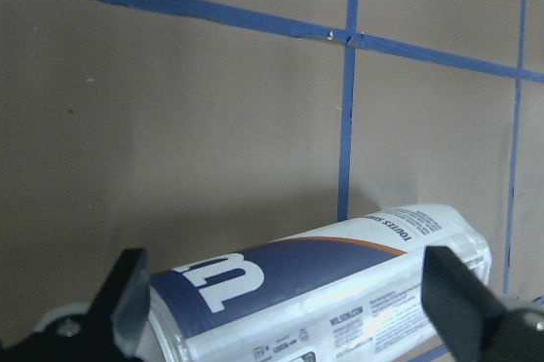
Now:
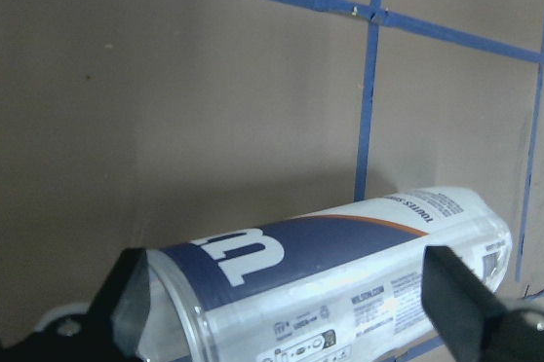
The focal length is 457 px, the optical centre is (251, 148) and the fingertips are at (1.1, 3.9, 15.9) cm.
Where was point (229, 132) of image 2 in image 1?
[212, 158]
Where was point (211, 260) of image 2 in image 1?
[192, 287]
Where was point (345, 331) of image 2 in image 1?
[325, 353]
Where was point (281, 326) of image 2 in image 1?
[260, 350]
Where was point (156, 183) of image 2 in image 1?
[141, 211]
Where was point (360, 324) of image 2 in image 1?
[339, 345]
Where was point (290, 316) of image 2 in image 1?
[270, 340]
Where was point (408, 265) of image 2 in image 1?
[386, 284]
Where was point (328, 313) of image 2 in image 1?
[307, 336]
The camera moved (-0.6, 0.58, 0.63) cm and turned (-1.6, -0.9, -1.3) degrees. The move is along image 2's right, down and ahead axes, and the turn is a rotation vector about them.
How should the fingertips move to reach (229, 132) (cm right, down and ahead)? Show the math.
Same point in image 1: (212, 158)
Lens distortion: small
Corrected for the turn = (212, 158) rotated by (1.6, 0.9, 1.3) degrees = (219, 144)
Shift in y = 144 - 132 = 12 px
Pixels from centre = 144 - 148 = -4 px
Depth = (focal length * move down - pixels from centre * move ahead) / shift = (457 * 0.58 - (-4) * 0.63) / 12 = (265.06 - (-2.52)) / 12 = 267.58 / 12 = 22.3 cm
Right of the camera = (x - centre x) * depth / focal length = (229 - 251) * 22.3 / 457 = -1.1 cm
Down from the camera = (y - centre y) * depth / focal length = (132 - 148) * 22.3 / 457 = -0.8 cm
From the fingertips = (right, down, depth) - fingertips = (-1.1, -0.8, 22.3) - (1.1, 3.9, 15.9) = (-2.2, -4.7, 6.4) cm
Between the fingers? no
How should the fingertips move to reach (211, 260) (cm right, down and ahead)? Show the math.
Same point in image 1: (192, 287)
Lens distortion: small
Corrected for the turn = (192, 287) rotated by (1.6, 0.9, 1.3) degrees = (197, 272)
Shift in x = 197 - 211 = -14 px
Pixels from centre = 197 - 251 = -54 px
Depth = (focal length * move right - pixels from centre * move ahead) / shift = (457 * (-0.6) - (-54) * 0.63) / (-14) = (-274.2 - (-34.02)) / (-14) = -240.18 / (-14) = 17.2 cm
Right of the camera = (x - centre x) * depth / focal length = (211 - 251) * 17.2 / 457 = -1.5 cm
Down from the camera = (y - centre y) * depth / focal length = (260 - 148) * 17.2 / 457 = 4.2 cm
From the fingertips = (right, down, depth) - fingertips = (-1.5, 4.2, 17.2) - (1.1, 3.9, 15.9) = (-2.6, 0.3, 1.3) cm
Between the fingers? maybe
